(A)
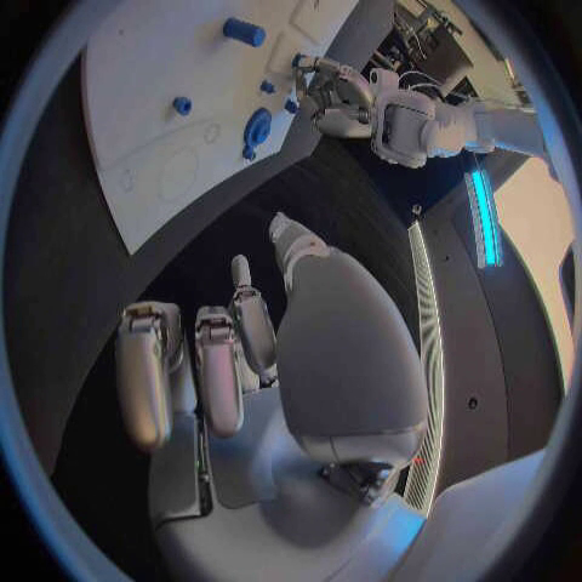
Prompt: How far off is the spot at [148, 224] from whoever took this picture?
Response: Somewhere near 16.4 centimeters.

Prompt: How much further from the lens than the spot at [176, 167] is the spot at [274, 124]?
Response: The gap is 11.7 centimeters.

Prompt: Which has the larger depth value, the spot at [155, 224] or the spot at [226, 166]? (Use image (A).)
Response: It's the spot at [226, 166].

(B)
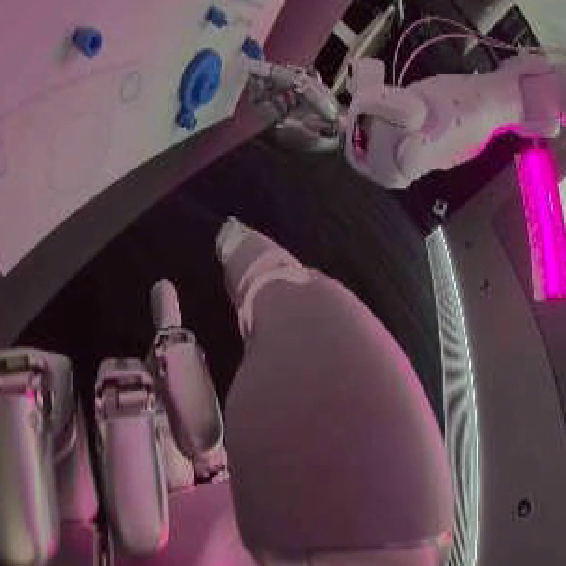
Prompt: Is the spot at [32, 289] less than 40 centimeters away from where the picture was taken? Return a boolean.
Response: true

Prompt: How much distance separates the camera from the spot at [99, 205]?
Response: 22.7 centimeters from the camera.

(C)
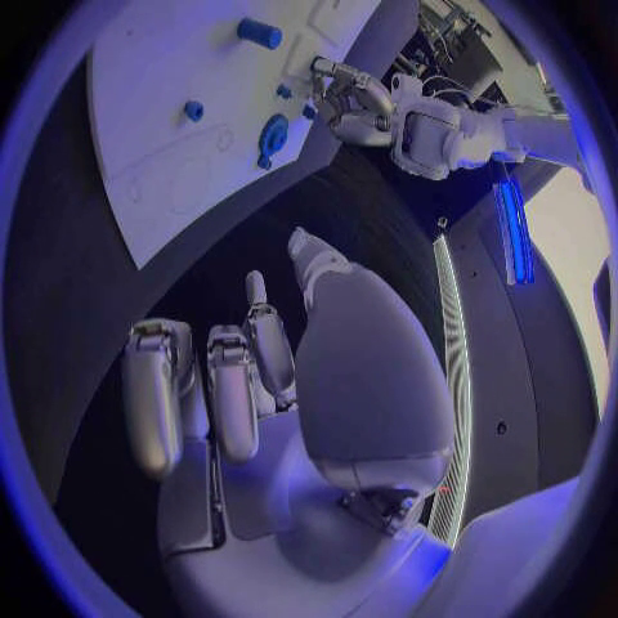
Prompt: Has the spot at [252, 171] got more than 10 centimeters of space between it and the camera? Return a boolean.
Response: true

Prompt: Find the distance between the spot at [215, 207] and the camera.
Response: 24.8 centimeters from the camera.

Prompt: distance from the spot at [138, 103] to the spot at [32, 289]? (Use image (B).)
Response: Looks like 18.6 centimeters.

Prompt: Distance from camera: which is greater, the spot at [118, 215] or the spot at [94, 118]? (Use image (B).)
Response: The spot at [118, 215] lies farther out.

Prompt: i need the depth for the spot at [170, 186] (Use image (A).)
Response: The depth is 16.1 centimeters.

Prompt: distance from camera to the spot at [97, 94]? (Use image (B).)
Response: The camera is 13.8 centimeters from the spot at [97, 94].

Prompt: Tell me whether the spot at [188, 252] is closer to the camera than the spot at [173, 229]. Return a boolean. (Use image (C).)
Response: false

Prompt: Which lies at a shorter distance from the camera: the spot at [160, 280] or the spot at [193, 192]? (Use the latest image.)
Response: It looks like the spot at [193, 192] is nearer.

